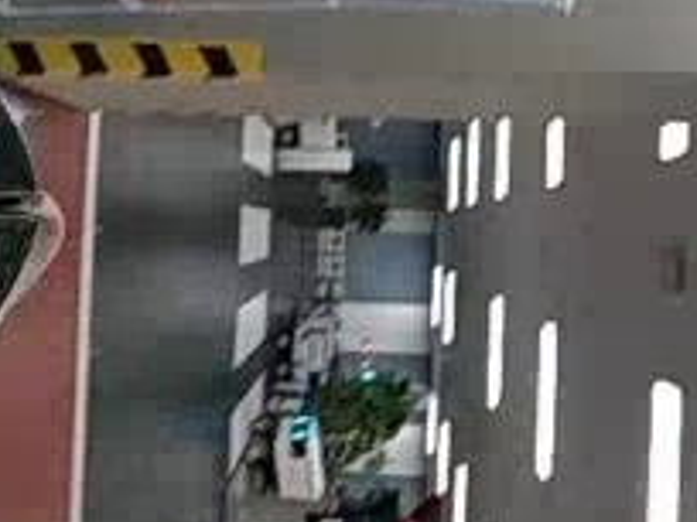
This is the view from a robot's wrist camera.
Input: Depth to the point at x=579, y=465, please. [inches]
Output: 218.4 inches
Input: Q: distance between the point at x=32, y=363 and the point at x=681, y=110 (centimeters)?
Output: 238.9 centimeters
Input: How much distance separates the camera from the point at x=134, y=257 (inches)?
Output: 147.2 inches
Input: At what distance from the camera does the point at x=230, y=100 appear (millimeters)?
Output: 2399 millimeters
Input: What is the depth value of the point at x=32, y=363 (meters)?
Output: 2.648 meters
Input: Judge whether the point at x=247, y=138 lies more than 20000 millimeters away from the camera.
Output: no
